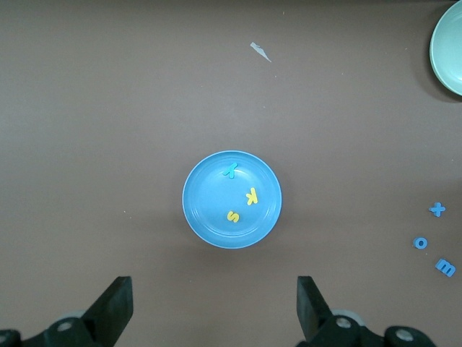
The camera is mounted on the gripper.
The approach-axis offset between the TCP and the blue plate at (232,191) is 0.41 metres.
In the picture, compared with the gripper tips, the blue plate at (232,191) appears higher.
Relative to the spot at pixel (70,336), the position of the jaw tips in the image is higher.
